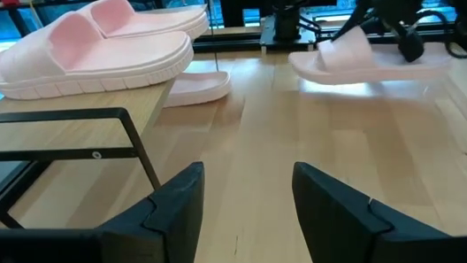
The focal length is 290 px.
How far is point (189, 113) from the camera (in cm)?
51.6
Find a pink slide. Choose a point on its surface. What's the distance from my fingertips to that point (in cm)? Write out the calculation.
Where the fingertips would meet: pixel (250, 177), depth ≈ 11.0 cm
Pink slide: pixel (349, 62), depth ≈ 45.6 cm
Ahead = object depth − fingertip depth = 45.6 − 11.0 = 34.6 cm
Right of the fingertips ≈ 19.2 cm
Down from the fingertips ≈ -12.2 cm
Total distance = √(ahead² + right² + down²) = √(34.6² + 19.2² + (-12.2)²) = 41.4 cm
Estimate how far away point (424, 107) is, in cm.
45.0
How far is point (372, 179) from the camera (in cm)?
35.0
